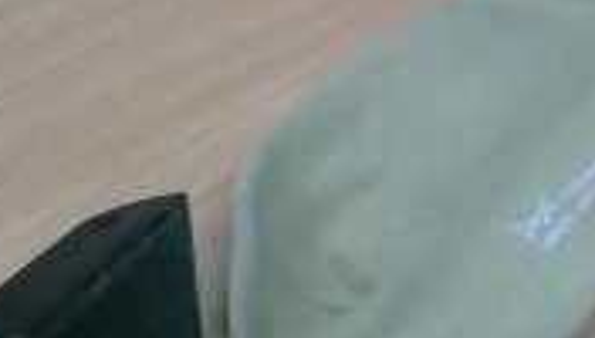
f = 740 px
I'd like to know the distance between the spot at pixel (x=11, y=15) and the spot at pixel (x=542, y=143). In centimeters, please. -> Approx. 13.4 cm
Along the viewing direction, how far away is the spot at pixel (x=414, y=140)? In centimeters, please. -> Approx. 16.7 cm
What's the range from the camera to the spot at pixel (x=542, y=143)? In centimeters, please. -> Approx. 16.6 cm
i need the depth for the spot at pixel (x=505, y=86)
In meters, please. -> Approx. 0.175 m
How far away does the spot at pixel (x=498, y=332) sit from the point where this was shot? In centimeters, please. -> Approx. 14.4 cm
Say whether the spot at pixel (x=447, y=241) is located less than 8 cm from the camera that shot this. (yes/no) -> No
